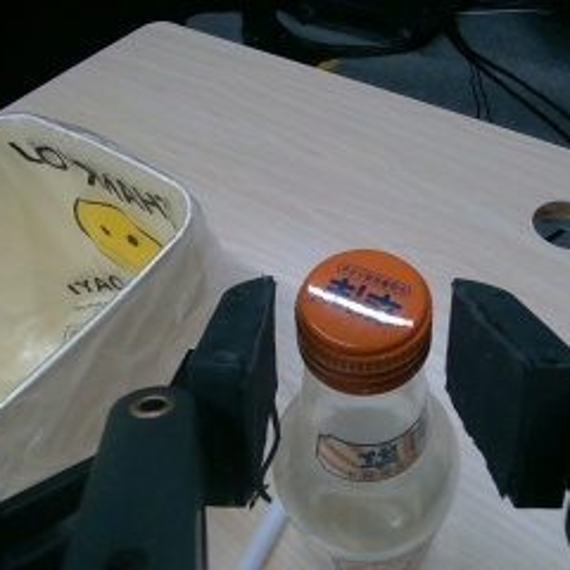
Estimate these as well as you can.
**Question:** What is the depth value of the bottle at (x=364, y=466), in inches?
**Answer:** Estimated at 4.6 inches.

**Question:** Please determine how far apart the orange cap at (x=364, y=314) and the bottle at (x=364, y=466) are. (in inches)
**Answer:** Just about 1.8 inches.

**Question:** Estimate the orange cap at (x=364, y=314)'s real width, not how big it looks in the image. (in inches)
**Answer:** Probably around 0.9 inches.

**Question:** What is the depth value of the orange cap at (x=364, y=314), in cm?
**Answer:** Roughly 8.8 centimetres from the viewpoint.

